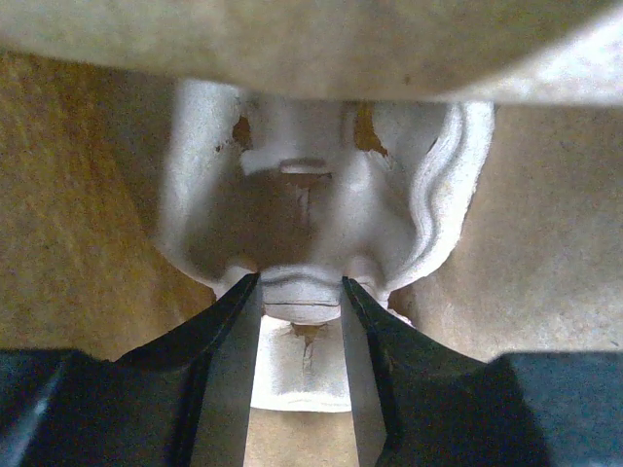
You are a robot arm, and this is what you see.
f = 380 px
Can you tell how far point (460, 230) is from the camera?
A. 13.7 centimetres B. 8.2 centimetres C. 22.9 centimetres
A.
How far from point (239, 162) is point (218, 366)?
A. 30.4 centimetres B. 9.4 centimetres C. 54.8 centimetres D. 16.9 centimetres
B.
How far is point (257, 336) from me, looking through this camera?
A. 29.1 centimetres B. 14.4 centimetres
B.
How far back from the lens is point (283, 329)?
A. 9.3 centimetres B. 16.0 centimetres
B.
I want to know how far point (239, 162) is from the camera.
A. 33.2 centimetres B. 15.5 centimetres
B.
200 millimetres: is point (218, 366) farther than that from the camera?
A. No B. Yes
A.
